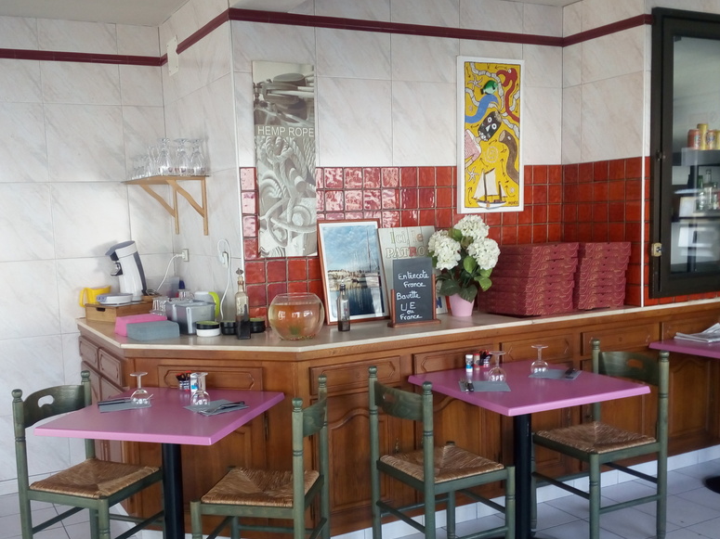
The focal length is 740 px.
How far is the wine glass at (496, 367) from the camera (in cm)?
314.4
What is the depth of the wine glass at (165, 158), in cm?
371.1
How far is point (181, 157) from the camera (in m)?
3.717
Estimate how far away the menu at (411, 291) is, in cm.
346.0
